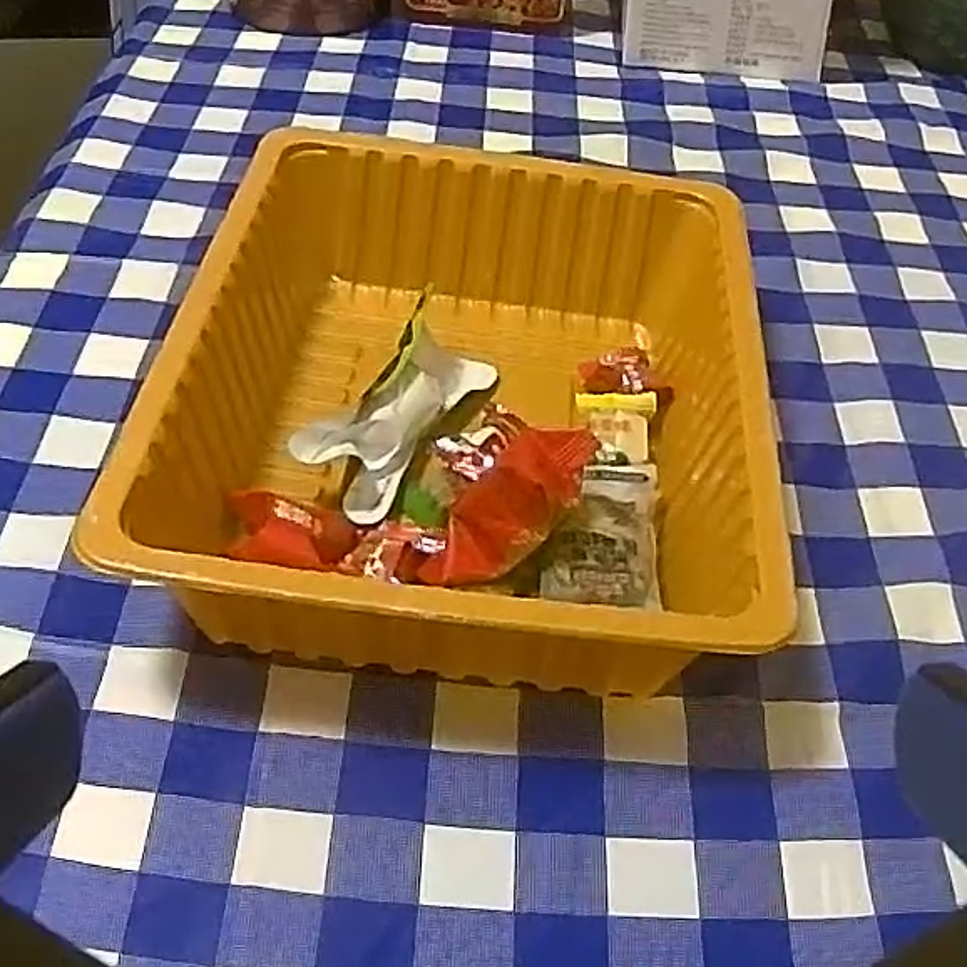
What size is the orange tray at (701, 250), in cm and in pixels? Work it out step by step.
Real size ≈ 21.7 cm
Opposite edges: (146, 375), (778, 456)
Size in the image = √((778 − 146)² + (456 − 375)²) = 637 px
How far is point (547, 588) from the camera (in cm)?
41.5
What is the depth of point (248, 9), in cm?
80.4
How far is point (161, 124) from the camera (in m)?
0.69
